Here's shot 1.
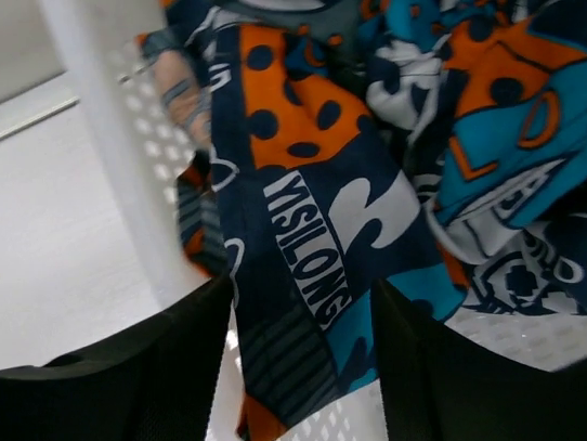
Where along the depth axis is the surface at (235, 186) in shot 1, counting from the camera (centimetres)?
approx. 16.4 cm
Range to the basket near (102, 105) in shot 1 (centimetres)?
approx. 17.1 cm
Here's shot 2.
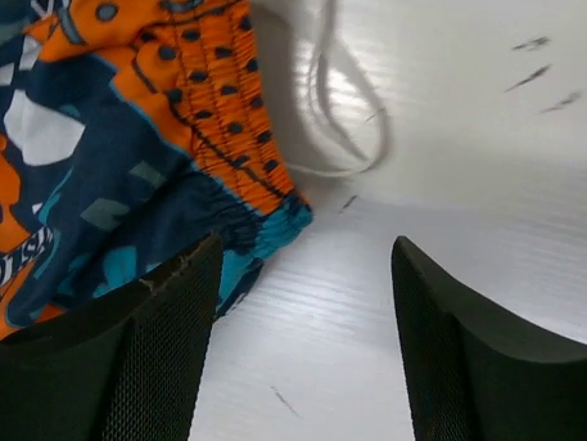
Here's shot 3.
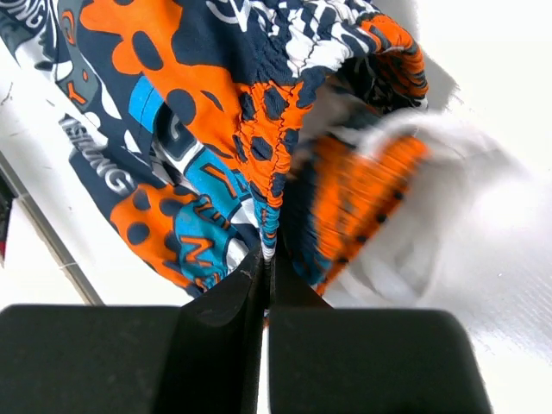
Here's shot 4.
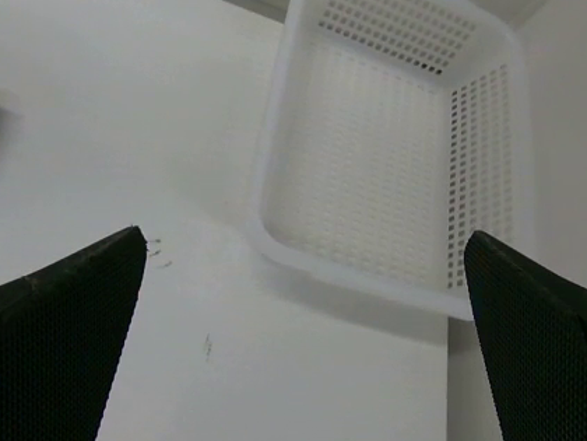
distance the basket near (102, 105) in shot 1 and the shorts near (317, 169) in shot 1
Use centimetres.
approx. 8.8 cm
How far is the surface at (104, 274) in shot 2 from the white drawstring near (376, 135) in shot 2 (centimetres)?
approx. 11.7 cm
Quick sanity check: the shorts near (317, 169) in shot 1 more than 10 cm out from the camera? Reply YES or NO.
YES
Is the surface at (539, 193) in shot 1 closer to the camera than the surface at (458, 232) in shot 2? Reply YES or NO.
YES
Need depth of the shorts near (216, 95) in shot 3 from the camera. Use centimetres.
approx. 12.5 cm
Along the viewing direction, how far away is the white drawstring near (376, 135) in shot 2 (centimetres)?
approx. 19.6 cm
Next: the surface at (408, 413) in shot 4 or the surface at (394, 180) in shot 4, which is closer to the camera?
the surface at (408, 413) in shot 4
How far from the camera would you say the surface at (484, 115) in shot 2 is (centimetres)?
approx. 18.0 cm
